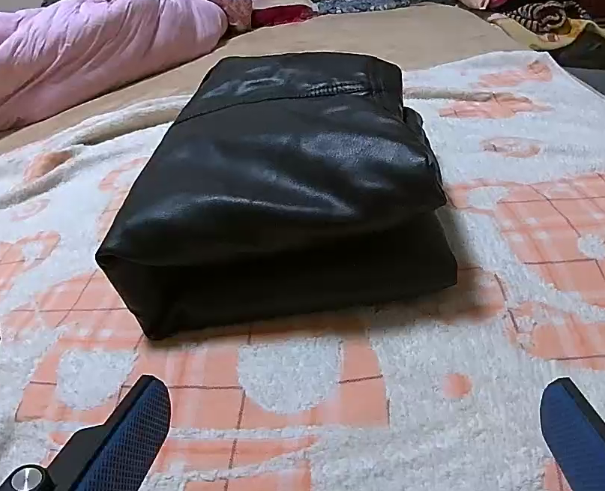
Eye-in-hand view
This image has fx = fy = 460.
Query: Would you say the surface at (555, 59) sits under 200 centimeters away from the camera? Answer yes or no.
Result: Yes
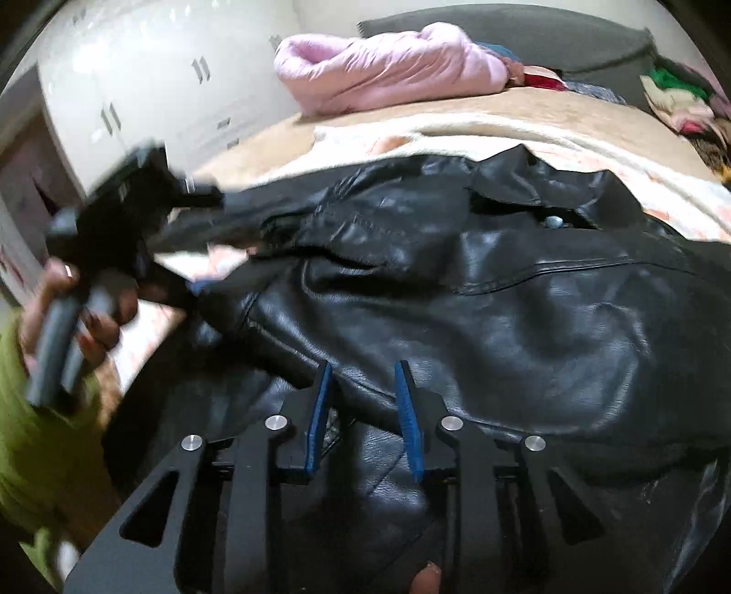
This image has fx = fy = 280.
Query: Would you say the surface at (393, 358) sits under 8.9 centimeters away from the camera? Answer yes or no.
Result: No
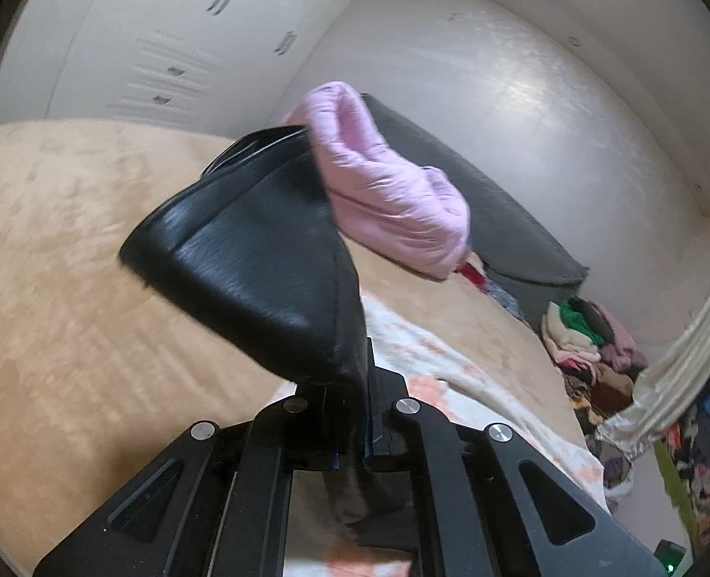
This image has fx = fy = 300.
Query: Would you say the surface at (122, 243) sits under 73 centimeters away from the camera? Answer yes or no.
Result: Yes
